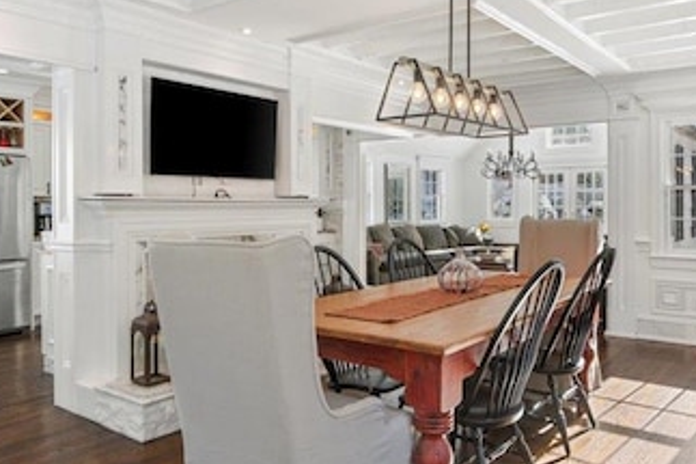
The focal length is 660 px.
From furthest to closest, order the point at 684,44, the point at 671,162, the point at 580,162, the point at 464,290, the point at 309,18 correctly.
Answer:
the point at 580,162
the point at 671,162
the point at 684,44
the point at 309,18
the point at 464,290

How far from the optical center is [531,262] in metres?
5.16

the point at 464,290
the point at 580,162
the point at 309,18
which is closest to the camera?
the point at 464,290

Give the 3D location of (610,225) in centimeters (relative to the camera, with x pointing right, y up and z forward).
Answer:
(267, 7, 655)

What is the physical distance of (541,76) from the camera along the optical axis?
6621mm

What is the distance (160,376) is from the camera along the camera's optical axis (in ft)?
13.6

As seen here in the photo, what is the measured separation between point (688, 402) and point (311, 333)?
3.39 meters

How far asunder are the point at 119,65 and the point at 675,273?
5.20m

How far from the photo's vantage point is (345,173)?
843cm

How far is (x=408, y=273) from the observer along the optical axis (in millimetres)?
4947

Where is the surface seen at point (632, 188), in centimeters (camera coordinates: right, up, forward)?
(284, 43, 641)

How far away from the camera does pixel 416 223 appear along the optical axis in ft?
39.0

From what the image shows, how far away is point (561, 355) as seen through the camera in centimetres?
352

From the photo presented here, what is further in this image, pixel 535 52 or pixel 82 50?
pixel 535 52

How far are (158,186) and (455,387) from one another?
2817mm

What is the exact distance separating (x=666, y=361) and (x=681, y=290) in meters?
1.02

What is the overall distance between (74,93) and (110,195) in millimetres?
660

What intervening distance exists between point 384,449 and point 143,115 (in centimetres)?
296

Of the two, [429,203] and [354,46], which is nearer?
[354,46]

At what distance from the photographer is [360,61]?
6062 mm

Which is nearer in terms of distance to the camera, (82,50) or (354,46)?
(82,50)

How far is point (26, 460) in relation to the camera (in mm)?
3511

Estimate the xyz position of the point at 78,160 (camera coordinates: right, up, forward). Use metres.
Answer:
(-1.64, 0.44, 4.13)
